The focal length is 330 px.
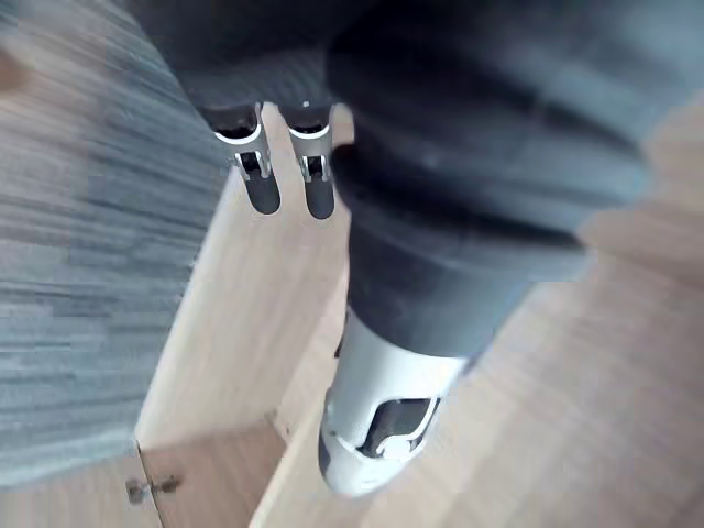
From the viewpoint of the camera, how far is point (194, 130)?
1.925 feet

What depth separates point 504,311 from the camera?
0.341 feet

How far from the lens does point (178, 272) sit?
27.09 inches

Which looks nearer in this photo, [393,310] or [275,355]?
[393,310]

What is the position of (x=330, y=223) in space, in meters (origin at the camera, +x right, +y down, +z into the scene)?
(-0.071, -0.117, 0.781)

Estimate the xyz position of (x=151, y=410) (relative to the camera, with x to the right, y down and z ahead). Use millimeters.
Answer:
(-476, 311, 758)

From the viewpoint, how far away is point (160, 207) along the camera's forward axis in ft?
2.000

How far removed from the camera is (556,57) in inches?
2.43

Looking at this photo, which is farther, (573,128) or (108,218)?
(108,218)

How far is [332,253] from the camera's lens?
0.833 metres

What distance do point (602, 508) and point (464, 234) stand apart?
648mm

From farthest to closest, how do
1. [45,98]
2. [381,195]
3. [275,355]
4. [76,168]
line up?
1. [275,355]
2. [76,168]
3. [45,98]
4. [381,195]

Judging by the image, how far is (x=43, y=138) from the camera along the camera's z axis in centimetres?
46.9

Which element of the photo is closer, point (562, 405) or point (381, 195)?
point (381, 195)

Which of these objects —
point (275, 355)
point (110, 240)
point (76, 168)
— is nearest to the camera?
point (76, 168)

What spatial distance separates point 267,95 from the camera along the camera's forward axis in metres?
0.063

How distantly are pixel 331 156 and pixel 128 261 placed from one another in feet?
2.175

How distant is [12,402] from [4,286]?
0.787 ft

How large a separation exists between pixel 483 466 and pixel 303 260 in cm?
55.7

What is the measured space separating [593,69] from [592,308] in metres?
0.592

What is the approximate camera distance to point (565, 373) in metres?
0.552

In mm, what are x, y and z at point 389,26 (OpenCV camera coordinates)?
(6, -50, 68)
